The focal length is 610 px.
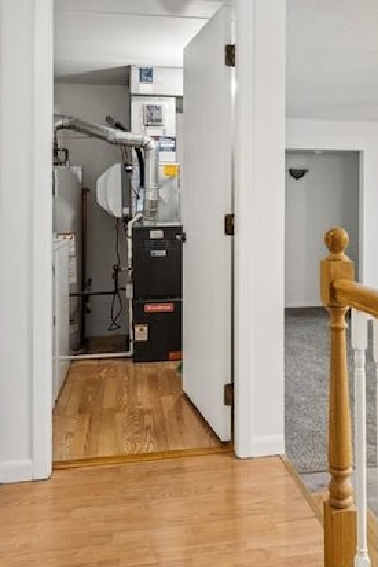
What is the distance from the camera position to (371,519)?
2347mm

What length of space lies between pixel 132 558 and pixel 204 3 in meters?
2.32

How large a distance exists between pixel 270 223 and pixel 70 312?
2333mm

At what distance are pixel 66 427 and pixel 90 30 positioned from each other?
2307mm

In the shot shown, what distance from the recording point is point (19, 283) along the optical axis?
101 inches

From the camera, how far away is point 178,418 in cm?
334

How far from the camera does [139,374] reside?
4259 mm

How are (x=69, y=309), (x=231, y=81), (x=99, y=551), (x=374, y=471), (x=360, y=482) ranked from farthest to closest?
(x=69, y=309)
(x=374, y=471)
(x=231, y=81)
(x=99, y=551)
(x=360, y=482)

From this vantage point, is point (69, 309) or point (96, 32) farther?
point (69, 309)

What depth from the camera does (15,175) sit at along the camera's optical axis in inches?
98.4

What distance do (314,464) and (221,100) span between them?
1.74 meters

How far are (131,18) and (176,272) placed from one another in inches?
71.3

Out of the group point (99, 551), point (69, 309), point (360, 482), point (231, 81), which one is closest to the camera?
point (360, 482)

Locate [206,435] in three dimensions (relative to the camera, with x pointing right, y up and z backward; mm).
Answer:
(99, -714, -3068)

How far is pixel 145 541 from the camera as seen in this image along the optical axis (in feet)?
7.10

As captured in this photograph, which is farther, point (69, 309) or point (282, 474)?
point (69, 309)

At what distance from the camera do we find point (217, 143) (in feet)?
9.12

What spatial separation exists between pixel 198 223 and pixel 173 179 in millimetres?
1560

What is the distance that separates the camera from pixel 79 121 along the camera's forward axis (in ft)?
15.3

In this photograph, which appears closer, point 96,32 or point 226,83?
point 226,83

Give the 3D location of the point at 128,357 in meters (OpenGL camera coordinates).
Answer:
(-0.43, -0.52, -4.73)

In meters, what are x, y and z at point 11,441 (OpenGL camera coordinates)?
(-0.70, -0.61, -2.64)

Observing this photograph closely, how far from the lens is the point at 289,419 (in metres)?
3.62
